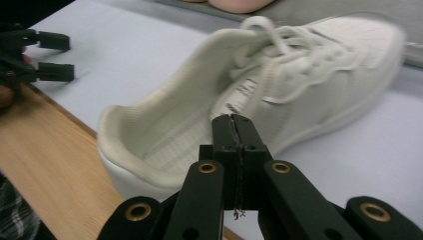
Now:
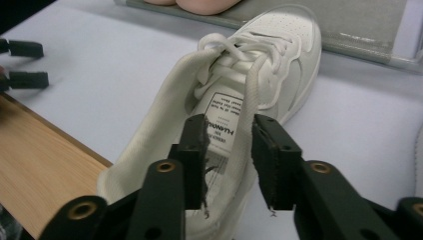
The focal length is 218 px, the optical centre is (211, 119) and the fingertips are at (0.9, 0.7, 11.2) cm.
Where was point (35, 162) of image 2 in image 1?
[57, 156]
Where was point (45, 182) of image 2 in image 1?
[66, 177]
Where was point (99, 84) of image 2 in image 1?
[125, 79]
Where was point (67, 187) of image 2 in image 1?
[88, 184]
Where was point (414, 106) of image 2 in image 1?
out of view
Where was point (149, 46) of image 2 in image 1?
[177, 43]
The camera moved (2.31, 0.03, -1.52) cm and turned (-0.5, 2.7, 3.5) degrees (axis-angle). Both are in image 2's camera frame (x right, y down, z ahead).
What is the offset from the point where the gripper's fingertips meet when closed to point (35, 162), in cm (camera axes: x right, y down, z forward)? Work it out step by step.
Match in image 1: (57, 156)
Lens distortion: small
Corrected for the turn = (57, 156) rotated by (0.5, -2.7, -3.5) degrees = (44, 165)
Disparity in x = 44 - 35 = 9 px, too small to triangulate
Estimated depth ≈ 25.0 cm
Right of the camera ≈ -20.4 cm
Down from the camera ≈ 5.0 cm
From the fingertips = (right, down, depth) - fingertips = (-20.4, 5.0, 25.0) - (0.9, 0.7, 11.2) = (-21.3, 4.3, 13.8) cm
Would the fingertips close on that exact spot? no
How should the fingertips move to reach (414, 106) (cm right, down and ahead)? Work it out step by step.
Match in image 1: out of view, so can't triangulate
Estimated depth ≈ 20.9 cm
Right of the camera ≈ 19.7 cm
Down from the camera ≈ -1.3 cm
From the fingertips = (right, down, depth) - fingertips = (19.7, -1.3, 20.9) - (0.9, 0.7, 11.2) = (18.8, -2.0, 9.7) cm
Would the fingertips close on that exact spot? no
